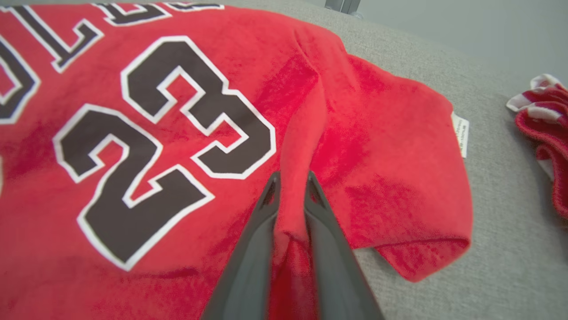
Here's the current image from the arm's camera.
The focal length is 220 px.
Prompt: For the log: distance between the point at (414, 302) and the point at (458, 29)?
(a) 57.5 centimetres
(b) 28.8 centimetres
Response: (a)

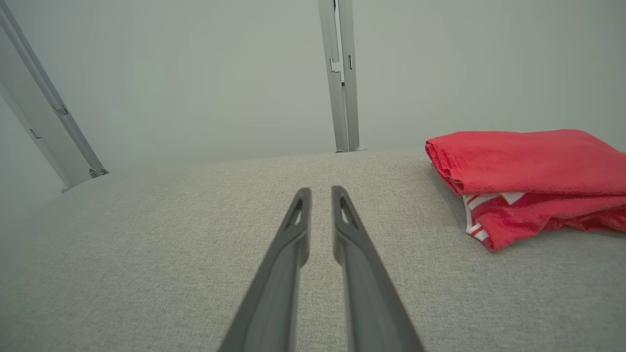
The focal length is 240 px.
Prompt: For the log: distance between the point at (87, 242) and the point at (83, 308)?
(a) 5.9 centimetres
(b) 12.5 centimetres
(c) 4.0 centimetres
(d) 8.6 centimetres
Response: (b)

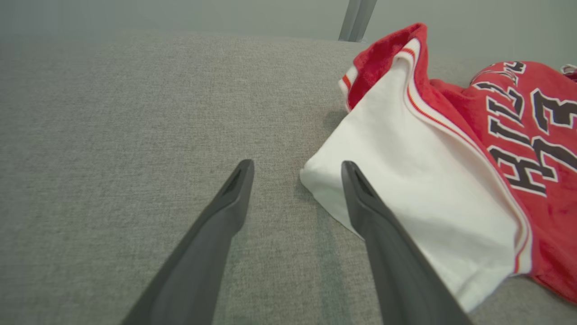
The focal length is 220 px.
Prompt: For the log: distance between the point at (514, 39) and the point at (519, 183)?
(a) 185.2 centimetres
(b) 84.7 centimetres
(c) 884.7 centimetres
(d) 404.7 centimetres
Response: (b)

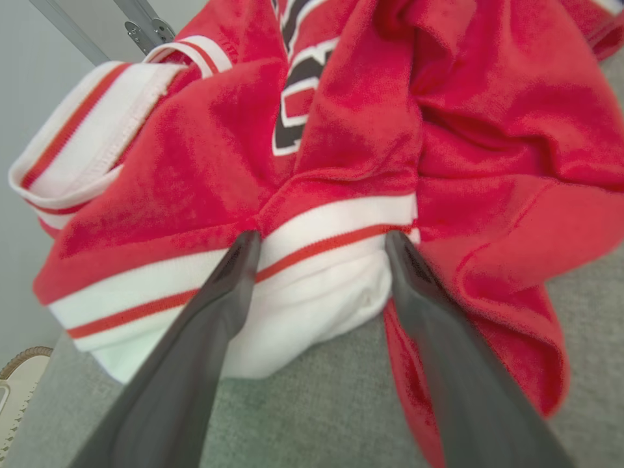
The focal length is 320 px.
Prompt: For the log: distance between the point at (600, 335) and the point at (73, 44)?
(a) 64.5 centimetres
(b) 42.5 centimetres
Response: (a)

